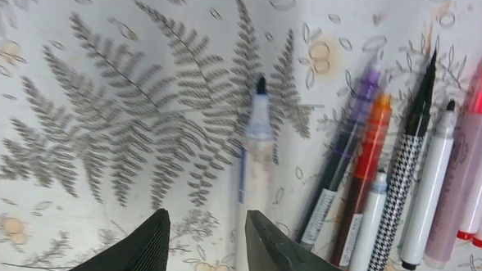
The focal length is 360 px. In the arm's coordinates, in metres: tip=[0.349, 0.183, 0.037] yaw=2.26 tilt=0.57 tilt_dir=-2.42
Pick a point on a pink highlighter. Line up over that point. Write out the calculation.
Pink highlighter: pixel (473, 129)
Spot straight below the gripper: (210, 192)
Gap right in the picture ~ 0.124 m
Gap up in the picture ~ 0.033 m
Picture right, in the arm's axes = (cos(yaw), sin(yaw)) = (cos(2.26), sin(2.26)) = (-0.636, 0.772)
Picture up, in the arm's axes = (-sin(yaw), cos(yaw)) = (-0.772, -0.636)
Move = gap right * picture right + gap up * picture up = 0.124 * (-0.636, 0.772) + 0.033 * (-0.772, -0.636) = (-0.104, 0.075) m
New position = tip + move = (0.349, 0.183) + (-0.104, 0.075) = (0.245, 0.258) m
Distance to move = sqrt((-0.104)**2 + 0.075**2) = 0.128 m
Lined up already (within 0.02 m)? 0.128 >= 0.02, so no
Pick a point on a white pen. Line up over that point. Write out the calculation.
White pen: pixel (425, 203)
Spot straight below the gripper: (210, 192)
Gap right in the picture ~ 0.107 m
Gap up in the picture ~ -0.004 m
Picture right, in the arm's axes = (cos(yaw), sin(yaw)) = (cos(2.26), sin(2.26)) = (-0.636, 0.772)
Picture up, in the arm's axes = (-sin(yaw), cos(yaw)) = (-0.772, -0.636)
Move = gap right * picture right + gap up * picture up = 0.107 * (-0.636, 0.772) + (-0.004) * (-0.772, -0.636) = (-0.065, 0.085) m
New position = tip + move = (0.349, 0.183) + (-0.065, 0.085) = (0.284, 0.268) m
Distance to move = sqrt((-0.065)**2 + 0.085**2) = 0.107 m
Lined up already (within 0.02 m)? 0.107 >= 0.02, so no
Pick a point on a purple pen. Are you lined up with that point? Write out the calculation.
Purple pen: pixel (350, 132)
Spot straight below the gripper: (210, 192)
Gap right in the picture ~ 0.065 m
Gap up in the picture ~ 0.032 m
Picture right, in the arm's axes = (cos(yaw), sin(yaw)) = (cos(2.26), sin(2.26)) = (-0.636, 0.772)
Picture up, in the arm's axes = (-sin(yaw), cos(yaw)) = (-0.772, -0.636)
Move = gap right * picture right + gap up * picture up = 0.065 * (-0.636, 0.772) + 0.032 * (-0.772, -0.636) = (-0.066, 0.030) m
New position = tip + move = (0.349, 0.183) + (-0.066, 0.030) = (0.283, 0.213) m
Distance to move = sqrt((-0.066)**2 + 0.030**2) = 0.072 m
Lined up (within 0.02 m)? 0.072 >= 0.02, so no
